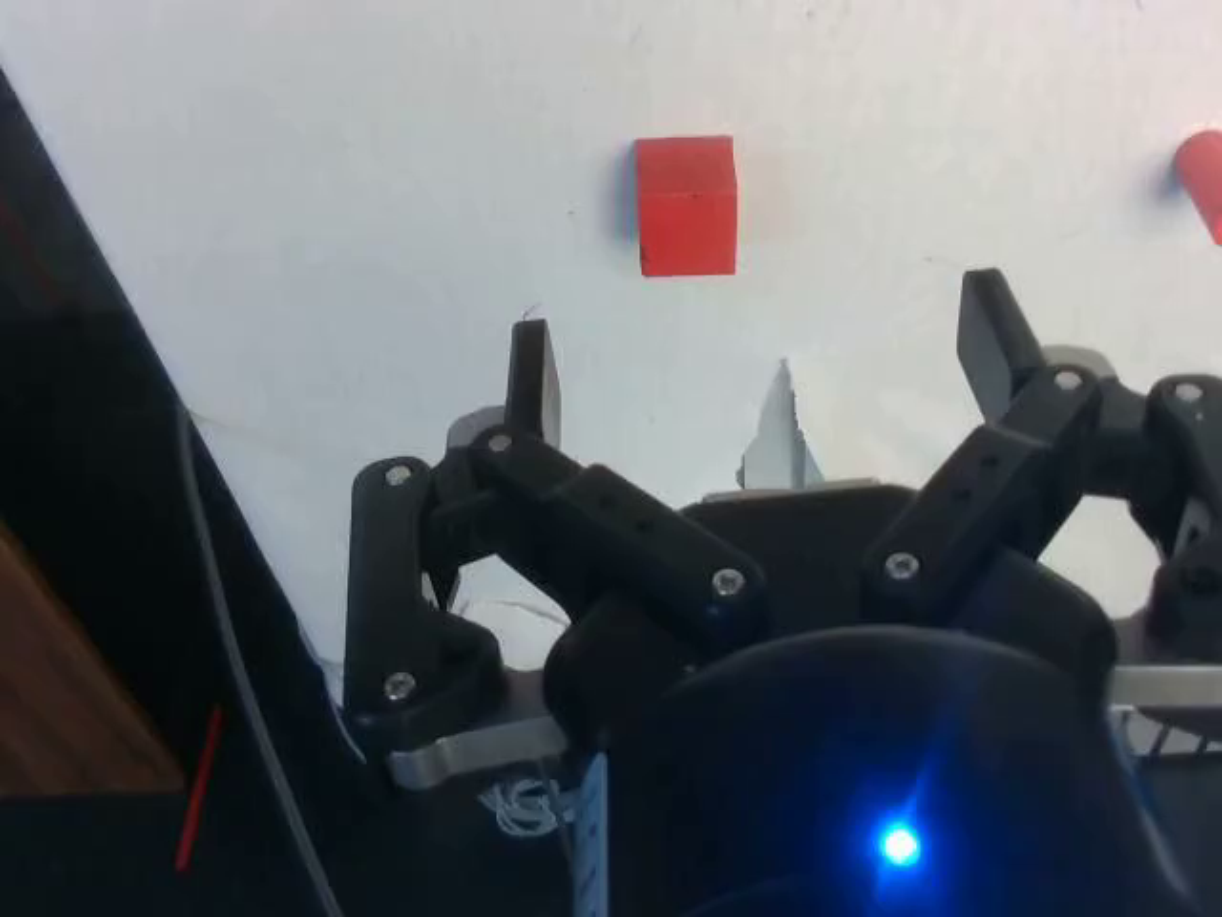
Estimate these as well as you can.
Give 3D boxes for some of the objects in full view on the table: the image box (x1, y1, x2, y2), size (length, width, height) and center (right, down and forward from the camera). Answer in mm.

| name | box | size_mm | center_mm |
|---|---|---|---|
| red cube | [636, 136, 737, 277] | [50, 47, 51] | [37, -129, 588] |

